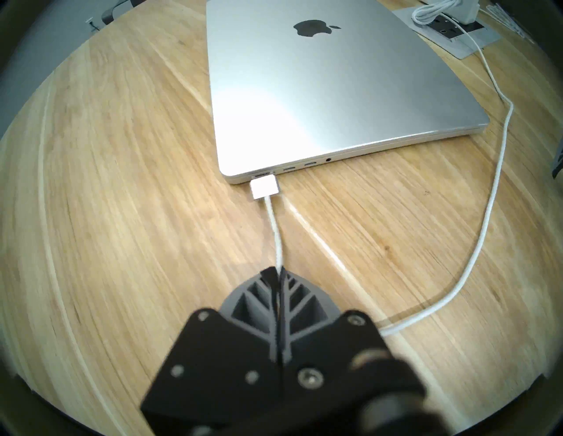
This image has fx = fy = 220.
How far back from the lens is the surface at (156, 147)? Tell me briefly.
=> That's 17.5 centimeters.
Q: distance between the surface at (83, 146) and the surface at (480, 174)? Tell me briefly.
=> It's about 36.8 centimeters.
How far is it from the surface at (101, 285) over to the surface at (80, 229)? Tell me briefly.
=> Somewhere around 5.8 centimeters.
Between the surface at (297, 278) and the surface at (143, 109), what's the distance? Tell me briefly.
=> Close to 22.1 centimeters.
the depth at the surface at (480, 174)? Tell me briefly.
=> Depth: 14.2 centimeters.
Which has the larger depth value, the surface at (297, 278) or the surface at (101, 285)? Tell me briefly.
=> Farther: the surface at (101, 285)
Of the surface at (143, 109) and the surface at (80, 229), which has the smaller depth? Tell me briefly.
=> I'd say the surface at (80, 229).
